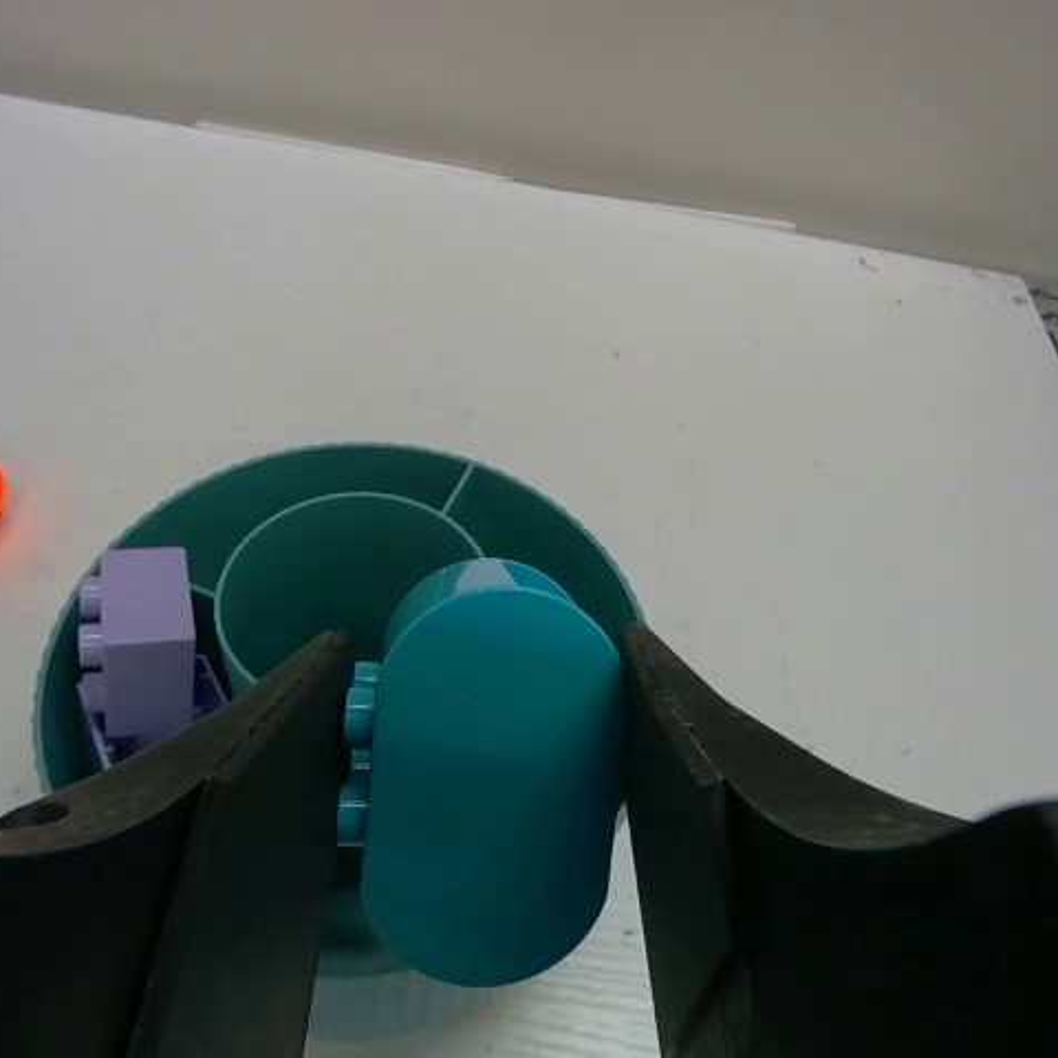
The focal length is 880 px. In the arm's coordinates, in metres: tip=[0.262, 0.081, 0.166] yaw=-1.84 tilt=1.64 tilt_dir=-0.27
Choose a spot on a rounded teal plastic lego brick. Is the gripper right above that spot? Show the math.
Rounded teal plastic lego brick: pixel (497, 739)
Going straight down, the gripper lands at: (487, 647)
Gap right in the picture ≈ 0.002 m
Gap up in the picture ≈ -0.021 m
Picture right, in the arm's axes = (cos(yaw), sin(yaw)) = (cos(-1.84), sin(-1.84)) = (-0.266, -0.964)
Picture up, in the arm's axes = (-sin(yaw), cos(yaw)) = (0.964, -0.266)
Move = gap right × picture right + gap up × picture up = 0.002 × (-0.266, -0.964) + (-0.021) × (0.964, -0.266) = (-0.021, 0.004) m
Goal = tip + move = (0.262, 0.081) + (-0.021, 0.004) = (0.241, 0.085) m
Length of the move = √((-0.021)² + 0.004²) = 0.021 m
Lined up (within 0.02 m)? 0.021 ≥ 0.02, so no
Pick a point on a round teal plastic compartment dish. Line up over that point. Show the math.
Round teal plastic compartment dish: pixel (208, 519)
Going straight down, the gripper lands at: (487, 647)
Gap right in the picture ≈ -0.077 m
Gap up in the picture ≈ 0.088 m
Picture right, in the arm's axes = (cos(yaw), sin(yaw)) = (cos(-1.84), sin(-1.84)) = (-0.266, -0.964)
Picture up, in the arm's axes = (-sin(yaw), cos(yaw)) = (0.964, -0.266)
Move = gap right × picture right + gap up × picture up = -0.077 × (-0.266, -0.964) + 0.088 × (0.964, -0.266) = (0.105, 0.051) m
Goal = tip + move = (0.262, 0.081) + (0.105, 0.051) = (0.367, 0.132) m
Length of the move = √(0.105² + 0.051²) = 0.117 m
Lined up before the move (within 0.02 m)? 0.117 ≥ 0.02, so no
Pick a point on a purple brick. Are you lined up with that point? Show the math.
Purple brick: pixel (139, 640)
Going straight down, the gripper lands at: (487, 647)
Gap right in the picture ≈ -0.073 m
Gap up in the picture ≈ 0.025 m
Picture right, in the arm's axes = (cos(yaw), sin(yaw)) = (cos(-1.84), sin(-1.84)) = (-0.266, -0.964)
Picture up, in the arm's axes = (-sin(yaw), cos(yaw)) = (0.964, -0.266)
Move = gap right × picture right + gap up × picture up = -0.073 × (-0.266, -0.964) + 0.025 × (0.964, -0.266) = (0.044, 0.064) m
Goal = tip + move = (0.262, 0.081) + (0.044, 0.064) = (0.306, 0.145) m
Length of the move = √(0.044² + 0.064²) = 0.078 m
Lined up (within 0.02 m)? 0.078 ≥ 0.02, so no
